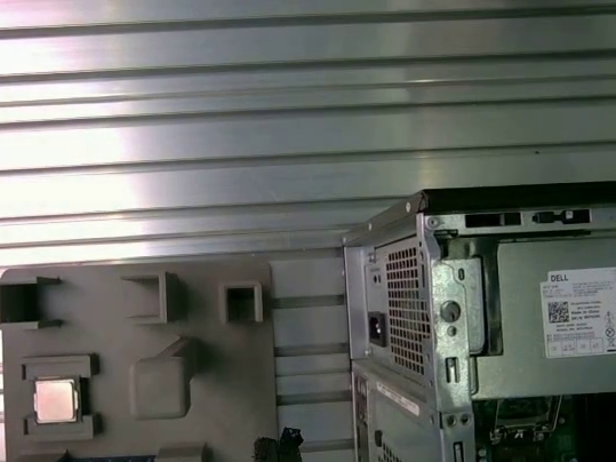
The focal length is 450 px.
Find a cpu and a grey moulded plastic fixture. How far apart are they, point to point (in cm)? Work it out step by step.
Cpu: pixel (57, 400), depth ≈ 35.0 cm
Grey moulded plastic fixture: pixel (215, 366), depth ≈ 36.8 cm
Gap in the image plane ≈ 12.4 cm
Depth gap = 36.8 − 35.0 = 1.8 cm
Distance = √(gap in the image plane² + depth gap²) = √(12.4² + 1.8²) = 12.5 cm
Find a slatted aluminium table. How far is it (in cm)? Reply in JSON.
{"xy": [226, 136], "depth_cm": 38.0}
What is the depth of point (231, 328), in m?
0.369
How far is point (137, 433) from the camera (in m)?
0.365
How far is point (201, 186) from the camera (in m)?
0.378
